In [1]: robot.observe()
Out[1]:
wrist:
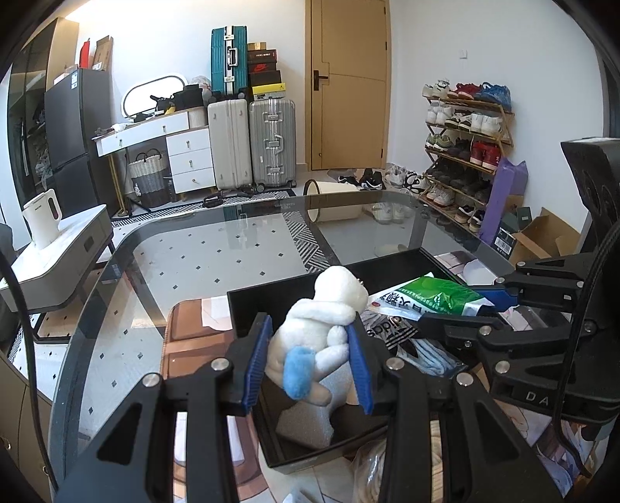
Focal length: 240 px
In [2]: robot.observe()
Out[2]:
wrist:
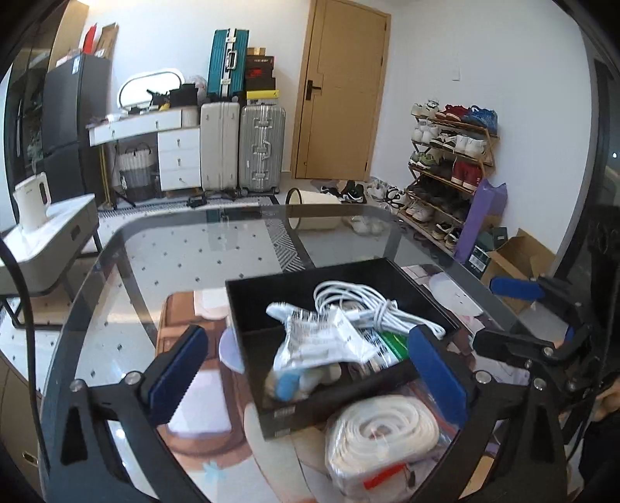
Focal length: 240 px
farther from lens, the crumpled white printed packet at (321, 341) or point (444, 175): point (444, 175)
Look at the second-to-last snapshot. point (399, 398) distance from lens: 0.060 m
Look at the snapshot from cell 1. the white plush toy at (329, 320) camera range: 0.113 m
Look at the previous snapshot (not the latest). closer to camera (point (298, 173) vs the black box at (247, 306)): the black box at (247, 306)
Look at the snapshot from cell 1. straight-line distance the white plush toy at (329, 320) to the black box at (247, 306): 0.075 m
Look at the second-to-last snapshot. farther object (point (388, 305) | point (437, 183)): point (437, 183)
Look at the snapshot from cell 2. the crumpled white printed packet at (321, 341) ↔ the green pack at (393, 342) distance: 0.081 m
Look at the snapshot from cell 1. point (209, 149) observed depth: 1.538 m
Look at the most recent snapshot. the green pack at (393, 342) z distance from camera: 0.200 m
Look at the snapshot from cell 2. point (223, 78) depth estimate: 1.292 m
